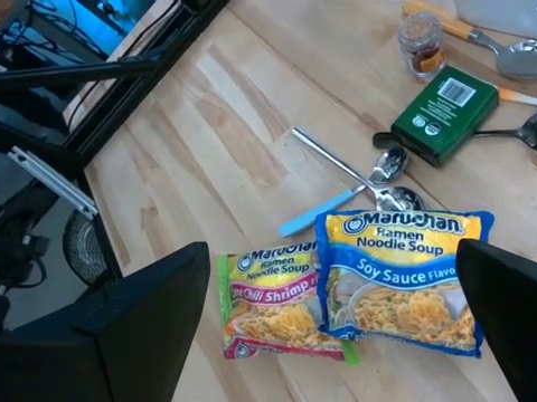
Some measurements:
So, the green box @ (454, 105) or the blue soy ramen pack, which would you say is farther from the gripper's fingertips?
the green box
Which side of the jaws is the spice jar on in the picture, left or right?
right
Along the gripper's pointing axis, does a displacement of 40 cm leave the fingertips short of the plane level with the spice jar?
no
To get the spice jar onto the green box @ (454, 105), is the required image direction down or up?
down
